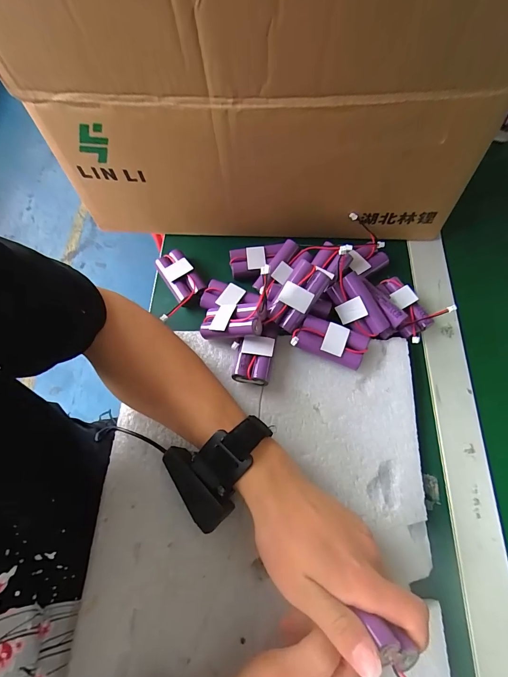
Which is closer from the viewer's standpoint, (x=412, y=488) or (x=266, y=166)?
(x=412, y=488)

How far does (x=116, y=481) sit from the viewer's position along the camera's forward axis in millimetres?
289

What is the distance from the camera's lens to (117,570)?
0.844 ft

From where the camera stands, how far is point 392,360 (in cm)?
32.9

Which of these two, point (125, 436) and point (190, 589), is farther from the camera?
point (125, 436)

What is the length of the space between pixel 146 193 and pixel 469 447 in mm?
410

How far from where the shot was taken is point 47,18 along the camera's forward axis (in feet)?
0.76

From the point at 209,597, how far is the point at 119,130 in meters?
0.40

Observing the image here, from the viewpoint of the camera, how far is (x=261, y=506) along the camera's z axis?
0.22 metres

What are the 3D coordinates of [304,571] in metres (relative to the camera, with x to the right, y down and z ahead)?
(0.031, 0.145, 0.195)

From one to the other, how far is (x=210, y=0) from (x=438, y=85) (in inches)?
6.60

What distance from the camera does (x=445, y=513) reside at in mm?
280

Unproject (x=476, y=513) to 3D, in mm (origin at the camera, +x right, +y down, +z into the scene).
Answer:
(193, 154, 278)

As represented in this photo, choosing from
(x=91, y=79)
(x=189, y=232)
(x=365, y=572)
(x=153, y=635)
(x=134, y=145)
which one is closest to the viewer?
(x=365, y=572)

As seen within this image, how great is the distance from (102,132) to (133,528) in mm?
342

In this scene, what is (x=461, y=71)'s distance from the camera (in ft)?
0.82

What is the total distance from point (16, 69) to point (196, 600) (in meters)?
0.43

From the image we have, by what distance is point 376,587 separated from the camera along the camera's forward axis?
19.0 cm

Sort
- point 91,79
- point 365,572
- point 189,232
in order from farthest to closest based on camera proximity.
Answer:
point 189,232 > point 91,79 > point 365,572

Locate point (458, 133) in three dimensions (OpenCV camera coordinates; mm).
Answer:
(168, -166, 286)

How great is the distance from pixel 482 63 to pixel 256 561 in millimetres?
407

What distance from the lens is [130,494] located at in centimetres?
28.2
